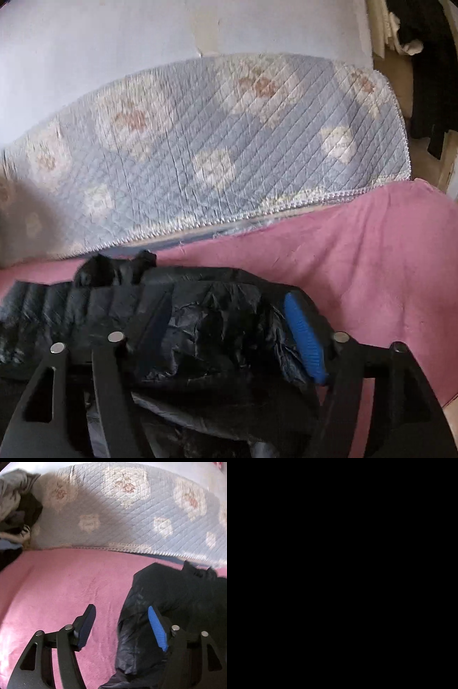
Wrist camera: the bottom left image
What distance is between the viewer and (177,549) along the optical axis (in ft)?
1.258

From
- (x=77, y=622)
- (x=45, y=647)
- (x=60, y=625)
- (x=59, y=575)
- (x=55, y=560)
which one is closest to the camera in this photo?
(x=45, y=647)

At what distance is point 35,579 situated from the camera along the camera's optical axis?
0.236 metres

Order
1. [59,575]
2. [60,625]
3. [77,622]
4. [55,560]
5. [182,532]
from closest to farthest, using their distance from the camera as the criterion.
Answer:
[77,622] → [60,625] → [59,575] → [55,560] → [182,532]

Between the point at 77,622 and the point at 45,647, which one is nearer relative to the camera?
the point at 45,647

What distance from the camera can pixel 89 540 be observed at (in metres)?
0.404

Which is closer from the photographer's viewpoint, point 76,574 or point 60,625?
point 60,625

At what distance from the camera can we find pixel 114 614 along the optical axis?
0.202 m

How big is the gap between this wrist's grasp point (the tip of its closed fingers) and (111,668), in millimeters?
119

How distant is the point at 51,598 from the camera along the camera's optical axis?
0.212 metres

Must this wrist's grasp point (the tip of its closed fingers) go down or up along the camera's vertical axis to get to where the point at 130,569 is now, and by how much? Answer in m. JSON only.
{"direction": "up", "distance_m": 0.054}

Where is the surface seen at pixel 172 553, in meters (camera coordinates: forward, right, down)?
(0.384, 0.236, -0.092)

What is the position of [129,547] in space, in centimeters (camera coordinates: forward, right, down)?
(39.3, 5.8, -10.7)

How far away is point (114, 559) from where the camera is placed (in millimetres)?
324

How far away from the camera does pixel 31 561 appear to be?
283 millimetres

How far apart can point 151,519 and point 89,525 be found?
24.6 centimetres

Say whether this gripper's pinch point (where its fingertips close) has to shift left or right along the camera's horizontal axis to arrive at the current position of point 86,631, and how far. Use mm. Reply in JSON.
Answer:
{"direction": "left", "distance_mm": 34}

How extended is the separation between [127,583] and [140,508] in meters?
0.309

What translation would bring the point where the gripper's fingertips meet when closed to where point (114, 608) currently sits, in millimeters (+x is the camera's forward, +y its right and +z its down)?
(81, -7, 28)

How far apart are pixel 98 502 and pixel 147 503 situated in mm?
193

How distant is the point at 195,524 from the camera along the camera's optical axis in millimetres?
344

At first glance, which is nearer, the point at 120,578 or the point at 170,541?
the point at 120,578

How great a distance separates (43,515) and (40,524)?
4.2 cm

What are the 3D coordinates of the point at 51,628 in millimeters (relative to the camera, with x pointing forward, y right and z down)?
(168, -124, 102)

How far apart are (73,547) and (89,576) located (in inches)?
8.12

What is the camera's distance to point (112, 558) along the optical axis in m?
0.327

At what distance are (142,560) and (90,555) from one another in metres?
0.167
